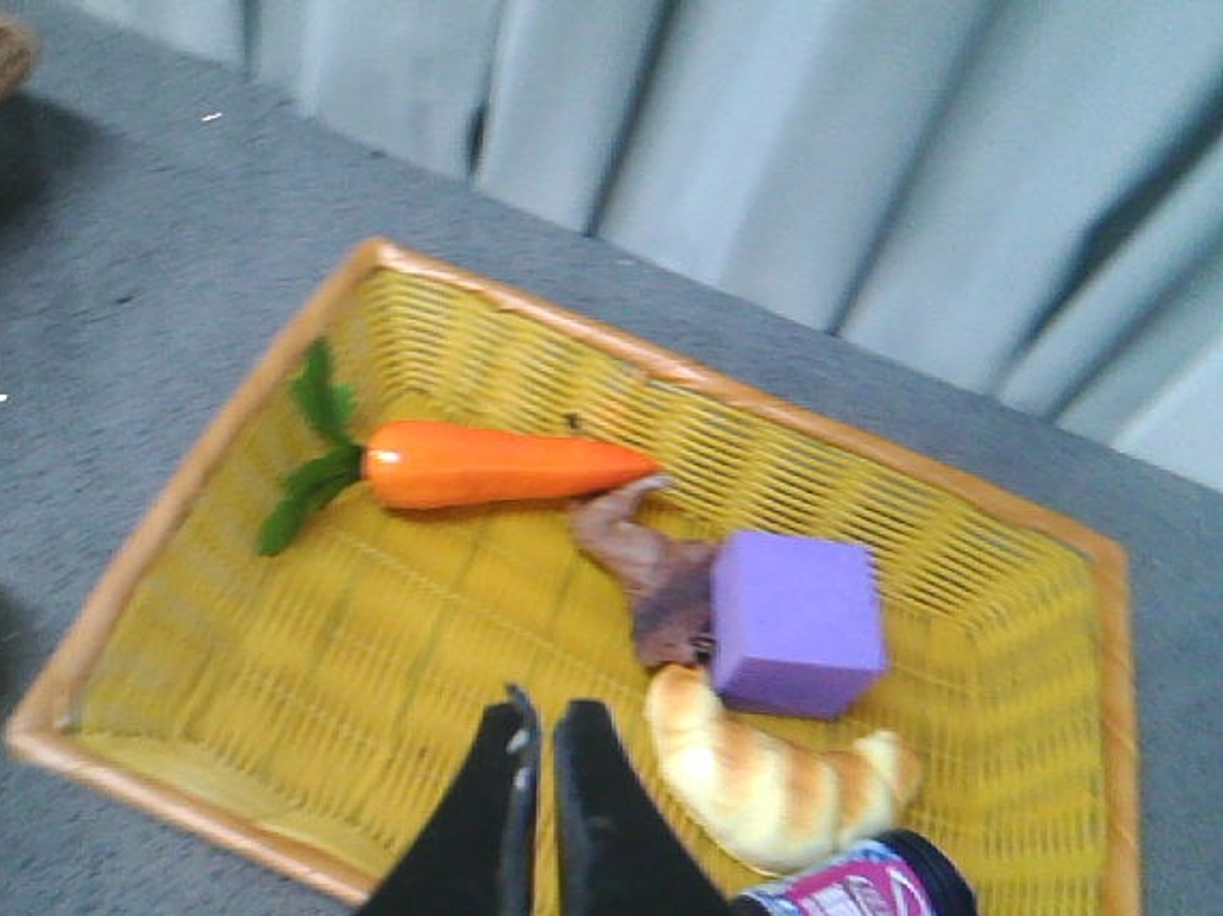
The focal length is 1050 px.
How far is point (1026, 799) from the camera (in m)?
0.442
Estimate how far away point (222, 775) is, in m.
0.387
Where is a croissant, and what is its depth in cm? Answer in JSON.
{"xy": [782, 803], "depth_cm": 41.0}
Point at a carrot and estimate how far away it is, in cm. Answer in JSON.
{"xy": [415, 462], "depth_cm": 47.2}
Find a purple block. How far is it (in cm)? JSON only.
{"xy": [797, 599], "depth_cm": 44.3}
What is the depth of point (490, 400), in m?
0.532
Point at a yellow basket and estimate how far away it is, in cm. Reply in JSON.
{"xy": [286, 702], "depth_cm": 42.9}
